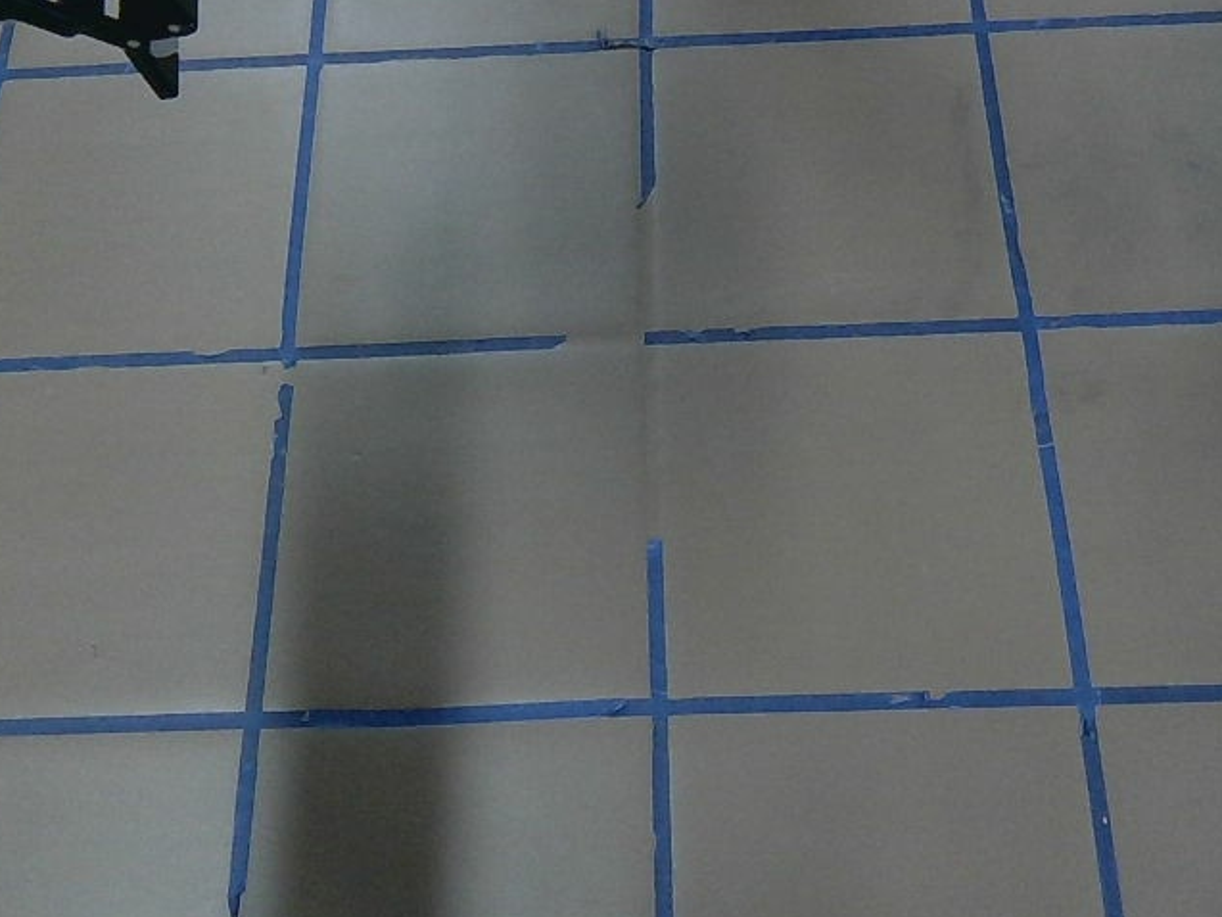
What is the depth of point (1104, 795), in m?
0.752
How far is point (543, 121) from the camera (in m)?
0.957
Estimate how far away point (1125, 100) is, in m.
0.942
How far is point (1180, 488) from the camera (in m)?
0.826
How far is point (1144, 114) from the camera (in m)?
0.939
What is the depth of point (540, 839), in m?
0.758
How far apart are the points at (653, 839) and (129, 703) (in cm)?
32.1
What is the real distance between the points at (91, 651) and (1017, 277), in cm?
63.5
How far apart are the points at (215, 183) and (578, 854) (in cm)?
52.2
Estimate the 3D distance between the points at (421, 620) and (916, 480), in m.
0.317
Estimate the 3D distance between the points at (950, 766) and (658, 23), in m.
0.553
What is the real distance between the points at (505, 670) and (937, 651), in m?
0.256
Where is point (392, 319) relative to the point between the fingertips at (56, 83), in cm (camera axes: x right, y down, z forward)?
7.5, 8.5, 35.7
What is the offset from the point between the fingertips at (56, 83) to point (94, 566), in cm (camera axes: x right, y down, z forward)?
-10.0, 24.1, 29.4
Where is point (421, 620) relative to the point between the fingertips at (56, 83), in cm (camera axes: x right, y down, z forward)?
10.7, 27.0, 27.2
